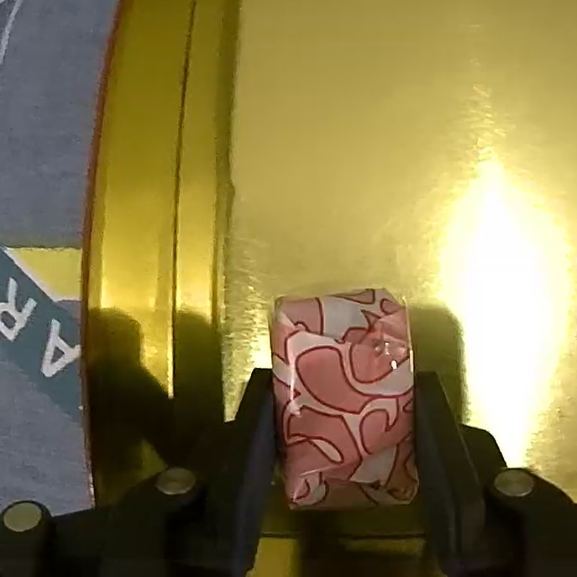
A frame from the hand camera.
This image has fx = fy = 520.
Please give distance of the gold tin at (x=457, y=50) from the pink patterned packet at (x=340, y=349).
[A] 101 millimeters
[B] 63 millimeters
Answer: A
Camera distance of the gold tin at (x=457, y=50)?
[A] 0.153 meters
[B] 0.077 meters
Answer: A
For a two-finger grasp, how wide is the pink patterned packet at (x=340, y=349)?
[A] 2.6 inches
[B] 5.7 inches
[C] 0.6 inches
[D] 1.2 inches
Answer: D
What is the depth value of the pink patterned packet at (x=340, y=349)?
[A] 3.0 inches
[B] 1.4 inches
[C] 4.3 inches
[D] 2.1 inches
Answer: C
